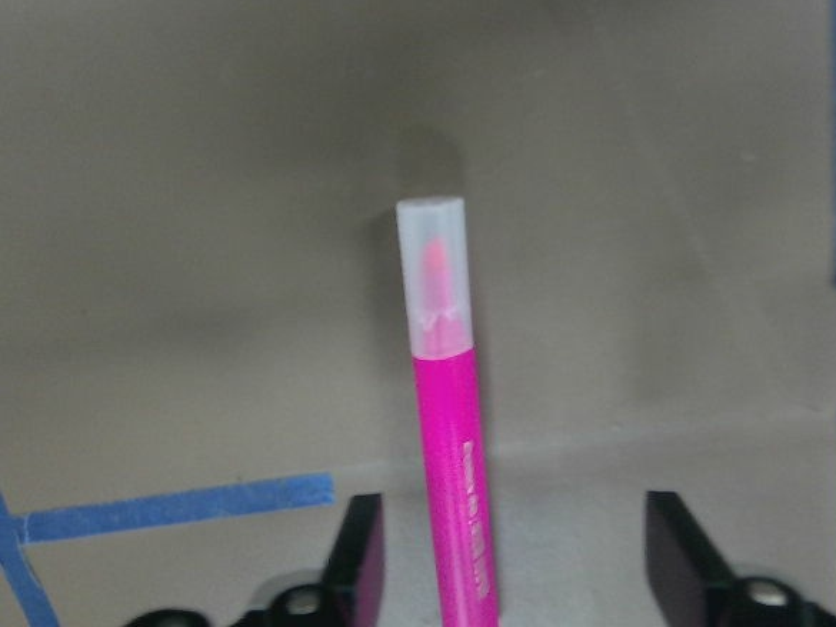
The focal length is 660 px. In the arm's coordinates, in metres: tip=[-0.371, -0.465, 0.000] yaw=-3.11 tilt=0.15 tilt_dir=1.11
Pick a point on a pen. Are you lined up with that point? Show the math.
Pen: at (455, 484)
Going straight down, the gripper lands at: (512, 483)
Gap right in the image ≈ -0.014 m
Gap up in the image ≈ 0.004 m
Image right, in the arm's axes = (cos(yaw), sin(yaw)) = (cos(-3.11), sin(-3.11)) = (-1.000, -0.032)
Image up, in the arm's axes = (-sin(yaw), cos(yaw)) = (0.032, -1.000)
Move = gap right · image right + gap up · image up = -0.014 · (-1.000, -0.032) + 0.004 · (0.032, -1.000) = (0.014, -0.004) m
New position = tip + move = (-0.371, -0.465) + (0.014, -0.004) = (-0.357, -0.469) m
Length of the move = √(0.014² + (-0.004)²) = 0.015 m
Lined up (within 0.02 m)? 0.015 < 0.02, so yes
